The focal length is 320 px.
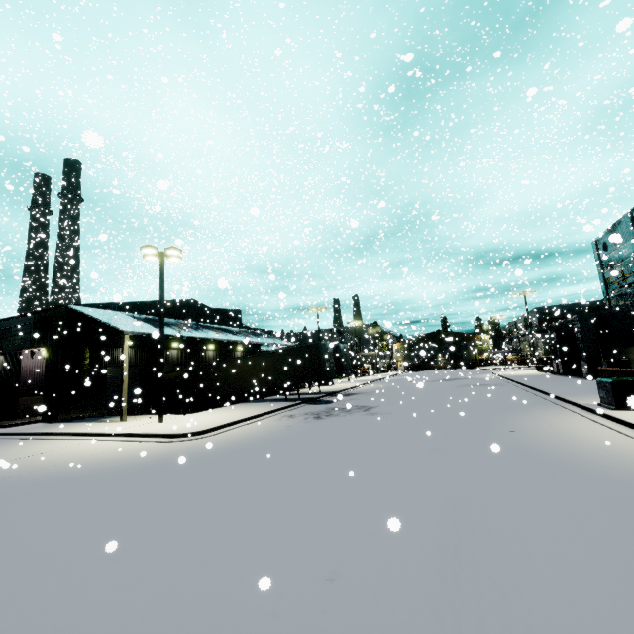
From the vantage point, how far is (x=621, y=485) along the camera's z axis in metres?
6.02

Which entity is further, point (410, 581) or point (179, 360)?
point (179, 360)

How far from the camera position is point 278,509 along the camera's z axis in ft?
19.9

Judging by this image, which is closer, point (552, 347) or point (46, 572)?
point (46, 572)

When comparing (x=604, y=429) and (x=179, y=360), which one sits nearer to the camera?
(x=604, y=429)

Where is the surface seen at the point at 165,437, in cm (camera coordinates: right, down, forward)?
(-658, 524, 1380)

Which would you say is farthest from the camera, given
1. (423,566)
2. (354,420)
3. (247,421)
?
(247,421)

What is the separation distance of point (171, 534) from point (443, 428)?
32.6 ft

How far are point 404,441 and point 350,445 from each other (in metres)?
1.82

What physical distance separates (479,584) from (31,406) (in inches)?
1218

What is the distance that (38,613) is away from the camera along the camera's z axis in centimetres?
373

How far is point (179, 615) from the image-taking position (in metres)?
3.54

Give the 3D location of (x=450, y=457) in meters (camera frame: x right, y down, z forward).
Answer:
(3.59, 3.78, 8.54)

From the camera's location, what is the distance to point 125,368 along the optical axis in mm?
19344

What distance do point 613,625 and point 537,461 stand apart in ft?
17.8

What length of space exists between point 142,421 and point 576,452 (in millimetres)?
19919

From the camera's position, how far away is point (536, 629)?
9.95 feet

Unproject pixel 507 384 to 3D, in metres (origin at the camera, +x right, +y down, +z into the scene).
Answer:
(16.52, 5.88, 27.47)

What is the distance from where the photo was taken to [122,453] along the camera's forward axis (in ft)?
38.9

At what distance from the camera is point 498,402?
694 inches

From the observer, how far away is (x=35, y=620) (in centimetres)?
363

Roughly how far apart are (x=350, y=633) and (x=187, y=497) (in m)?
5.07

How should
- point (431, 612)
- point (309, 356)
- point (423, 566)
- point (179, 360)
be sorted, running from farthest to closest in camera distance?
1. point (179, 360)
2. point (309, 356)
3. point (423, 566)
4. point (431, 612)
